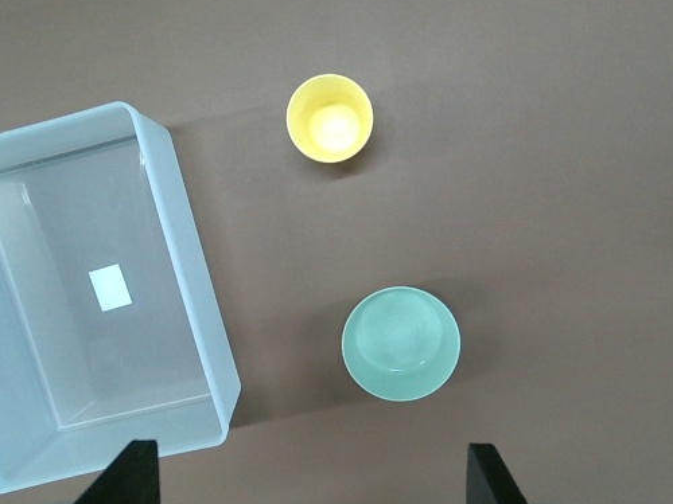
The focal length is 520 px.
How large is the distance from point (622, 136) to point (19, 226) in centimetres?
63.8

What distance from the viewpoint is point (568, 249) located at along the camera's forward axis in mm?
541

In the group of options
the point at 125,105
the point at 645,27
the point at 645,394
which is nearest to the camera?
the point at 125,105

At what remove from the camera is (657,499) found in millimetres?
579

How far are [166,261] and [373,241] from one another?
222 millimetres

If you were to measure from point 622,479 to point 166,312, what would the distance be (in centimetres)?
54.4

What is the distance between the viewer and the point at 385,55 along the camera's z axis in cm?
51.9

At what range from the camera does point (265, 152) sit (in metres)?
0.540

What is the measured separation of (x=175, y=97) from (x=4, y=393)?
0.343 m

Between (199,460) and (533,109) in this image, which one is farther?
(199,460)

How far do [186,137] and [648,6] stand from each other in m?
0.477

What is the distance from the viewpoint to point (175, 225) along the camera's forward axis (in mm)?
493

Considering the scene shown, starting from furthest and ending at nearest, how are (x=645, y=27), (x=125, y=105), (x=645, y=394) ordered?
1. (x=645, y=394)
2. (x=645, y=27)
3. (x=125, y=105)

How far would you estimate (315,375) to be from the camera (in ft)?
1.887

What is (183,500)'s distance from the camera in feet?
1.985

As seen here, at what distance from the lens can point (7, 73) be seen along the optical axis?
539 millimetres

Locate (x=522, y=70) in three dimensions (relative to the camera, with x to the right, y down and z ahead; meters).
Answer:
(0.186, -0.182, 0.516)

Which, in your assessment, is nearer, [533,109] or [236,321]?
[533,109]

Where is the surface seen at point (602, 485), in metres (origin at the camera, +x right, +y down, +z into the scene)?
(0.302, 0.266, 0.579)

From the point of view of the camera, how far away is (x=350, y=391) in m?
0.576

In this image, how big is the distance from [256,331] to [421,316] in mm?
180

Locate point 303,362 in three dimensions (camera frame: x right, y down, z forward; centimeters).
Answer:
(-3.6, 12.1, 57.3)

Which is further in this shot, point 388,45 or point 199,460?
point 199,460
